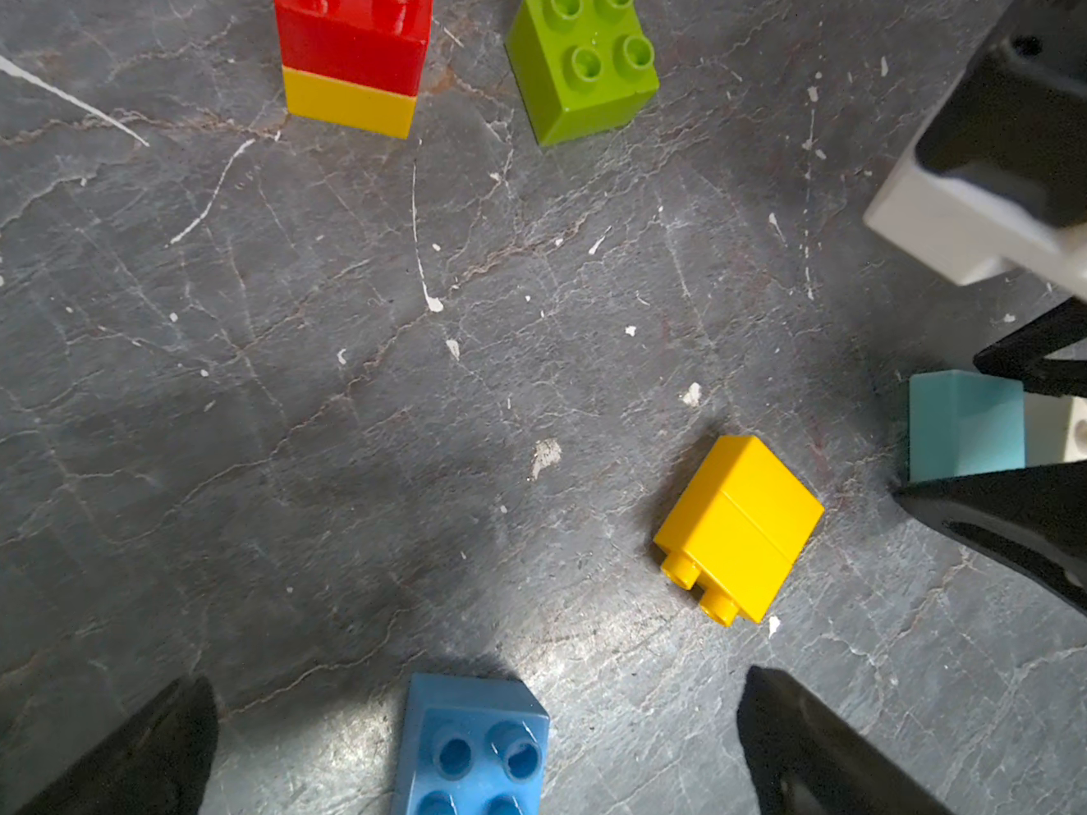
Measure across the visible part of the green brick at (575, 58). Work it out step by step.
Physical span ≈ 3.7 cm
Endpoints: (514, 75), (647, 40)
Span in pixels = √((647 - 514)² + (75 - 40)²) = 138 px
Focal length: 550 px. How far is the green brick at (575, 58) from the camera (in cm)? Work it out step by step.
Distance from the camera = focal length · physical span / span in pixels = 550 · 3.7 / 138 = 14.7 cm
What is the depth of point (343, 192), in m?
0.15
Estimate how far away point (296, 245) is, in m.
0.14
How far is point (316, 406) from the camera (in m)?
0.14
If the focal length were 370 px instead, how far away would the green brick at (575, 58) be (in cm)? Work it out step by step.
Distance from the camera = focal length · physical span / span in pixels = 370 · 3.7 / 138 = 9.9 cm
